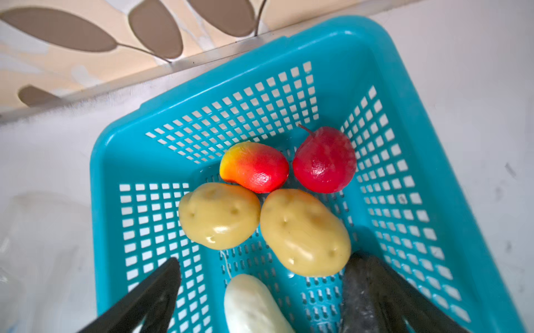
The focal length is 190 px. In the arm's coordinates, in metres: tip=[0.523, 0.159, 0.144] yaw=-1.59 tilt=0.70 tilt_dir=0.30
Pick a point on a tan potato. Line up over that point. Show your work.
Tan potato: pixel (304, 234)
Going straight down, the gripper lands at: (293, 239)
Error right in the picture ≈ 0.011 m
Error up in the picture ≈ 0.004 m
Picture right, in the arm's axes = (cos(yaw), sin(yaw)) = (cos(-1.59), sin(-1.59)) = (-0.019, -1.000)
Picture up, in the arm's axes = (-sin(yaw), cos(yaw)) = (1.000, -0.019)
Move = error right × picture right + error up × picture up = 0.011 × (-0.019, -1.000) + 0.004 × (1.000, -0.019) = (0.004, -0.011) m
Target = tip + move = (0.523, 0.159) + (0.004, -0.011) = (0.527, 0.148) m
Distance to move = √(0.004² + (-0.011)²) = 0.012 m
Lined up before the move (within 0.02 m)? 0.012 < 0.02, so yes
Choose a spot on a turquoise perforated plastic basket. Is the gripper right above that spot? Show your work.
Turquoise perforated plastic basket: pixel (329, 77)
Going straight down, the gripper lands at: (293, 239)
Error right in the picture ≈ 0.038 m
Error up in the picture ≈ 0.130 m
Picture right, in the arm's axes = (cos(yaw), sin(yaw)) = (cos(-1.59), sin(-1.59)) = (-0.019, -1.000)
Picture up, in the arm's axes = (-sin(yaw), cos(yaw)) = (1.000, -0.019)
Move = error right × picture right + error up × picture up = 0.038 × (-0.019, -1.000) + 0.130 × (1.000, -0.019) = (0.129, -0.040) m
Target = tip + move = (0.523, 0.159) + (0.129, -0.040) = (0.652, 0.119) m
Distance to move = √(0.129² + (-0.040)²) = 0.135 m
Lined up (within 0.02 m)? 0.135 ≥ 0.02, so no
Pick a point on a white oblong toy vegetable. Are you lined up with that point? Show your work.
White oblong toy vegetable: pixel (253, 313)
Going straight down, the gripper lands at: (293, 239)
Error right in the picture ≈ -0.041 m
Error up in the picture ≈ -0.066 m
Picture right, in the arm's axes = (cos(yaw), sin(yaw)) = (cos(-1.59), sin(-1.59)) = (-0.019, -1.000)
Picture up, in the arm's axes = (-sin(yaw), cos(yaw)) = (1.000, -0.019)
Move = error right × picture right + error up × picture up = -0.041 × (-0.019, -1.000) + (-0.066) × (1.000, -0.019) = (-0.065, 0.042) m
Target = tip + move = (0.523, 0.159) + (-0.065, 0.042) = (0.458, 0.201) m
Distance to move = √((-0.065)² + 0.042²) = 0.077 m
Lined up (within 0.02 m)? 0.077 ≥ 0.02, so no
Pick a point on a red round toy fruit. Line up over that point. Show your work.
Red round toy fruit: pixel (325, 156)
Going straight down, the gripper lands at: (293, 239)
Error right in the picture ≈ 0.032 m
Error up in the picture ≈ 0.068 m
Picture right, in the arm's axes = (cos(yaw), sin(yaw)) = (cos(-1.59), sin(-1.59)) = (-0.019, -1.000)
Picture up, in the arm's axes = (-sin(yaw), cos(yaw)) = (1.000, -0.019)
Move = error right × picture right + error up × picture up = 0.032 × (-0.019, -1.000) + 0.068 × (1.000, -0.019) = (0.067, -0.033) m
Target = tip + move = (0.523, 0.159) + (0.067, -0.033) = (0.590, 0.126) m
Distance to move = √(0.067² + (-0.033)²) = 0.075 m
Lined up before the move (within 0.02 m)? 0.075 ≥ 0.02, so no
